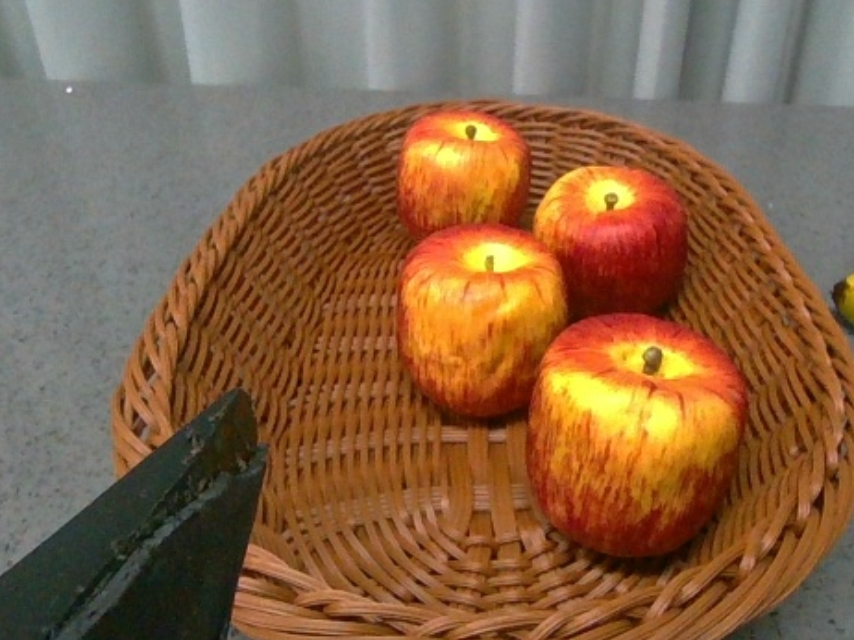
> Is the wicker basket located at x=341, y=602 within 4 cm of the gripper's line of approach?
no
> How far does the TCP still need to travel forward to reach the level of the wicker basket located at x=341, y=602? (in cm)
2.4
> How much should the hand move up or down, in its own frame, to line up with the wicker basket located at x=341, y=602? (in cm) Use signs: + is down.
8.7
